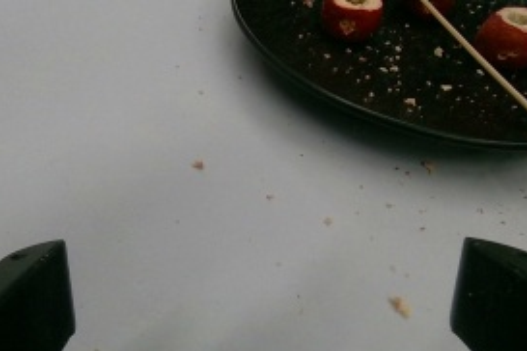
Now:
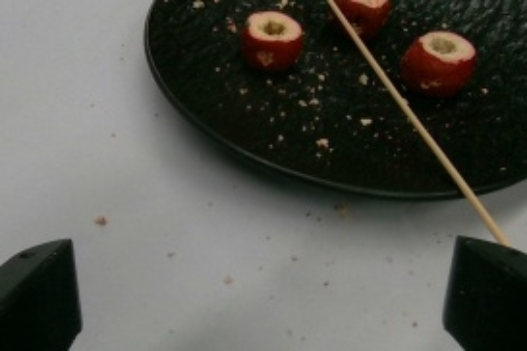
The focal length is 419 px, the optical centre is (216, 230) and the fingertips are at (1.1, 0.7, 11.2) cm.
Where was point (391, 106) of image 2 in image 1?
[468, 76]
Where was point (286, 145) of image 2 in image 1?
[377, 100]
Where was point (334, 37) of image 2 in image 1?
[405, 16]
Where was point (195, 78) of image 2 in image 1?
[282, 40]
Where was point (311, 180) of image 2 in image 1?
[409, 126]
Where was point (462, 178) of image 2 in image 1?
out of view
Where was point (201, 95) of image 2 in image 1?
[289, 55]
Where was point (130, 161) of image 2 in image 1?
[219, 115]
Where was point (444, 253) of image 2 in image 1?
out of view
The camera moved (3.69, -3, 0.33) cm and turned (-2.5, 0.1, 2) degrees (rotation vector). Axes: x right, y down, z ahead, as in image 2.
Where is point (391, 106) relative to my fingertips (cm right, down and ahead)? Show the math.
In image 1: (468, 76)
Lens distortion: small
Corrected for the turn = (468, 76) rotated by (2.5, -0.1, -2) degrees = (466, 46)
Shift in x = 466 - 391 = 75 px
Pixels from centre = 466 - 216 = 250 px
Depth = (focal length · move right - pixels from centre · move ahead) / shift = (419 · 3.69 - 250 · 0.33) / 75 = (1546.11 - 82.5) / 75 = 1463.61 / 75 = 19.5 cm
Right of the camera = (x - centre x) · depth / focal length = (391 - 216) · 19.5 / 419 = 8.1 cm
Down from the camera = (y - centre y) · depth / focal length = (106 - 230) · 19.5 / 419 = -5.8 cm
Offset = (right, down, depth) - fingertips = (8.1, -5.8, 19.5) - (1.1, 0.7, 11.2) = (7.0, -6.5, 8.3) cm
Would the fingertips close on that exact spot? no
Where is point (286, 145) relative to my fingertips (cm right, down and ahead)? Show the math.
In image 1: (377, 100)
Lens distortion: small
Corrected for the turn = (377, 100) rotated by (2.5, -0.1, -2) degrees = (374, 74)
Shift in x = 374 - 286 = 88 px
Pixels from centre = 374 - 216 = 158 px
Depth = (focal length · move right - pixels from centre · move ahead) / shift = (419 · 3.69 - 158 · 0.33) / 88 = (1546.11 - 52.14) / 88 = 1493.97 / 88 = 17.0 cm
Right of the camera = (x - centre x) · depth / focal length = (286 - 216) · 17.0 / 419 = 2.8 cm
Down from the camera = (y - centre y) · depth / focal length = (145 - 230) · 17.0 / 419 = -3.4 cm
Offset = (right, down, depth) - fingertips = (2.8, -3.4, 17.0) - (1.1, 0.7, 11.2) = (1.7, -4.1, 5.8) cm
Would the fingertips close on that exact spot? no
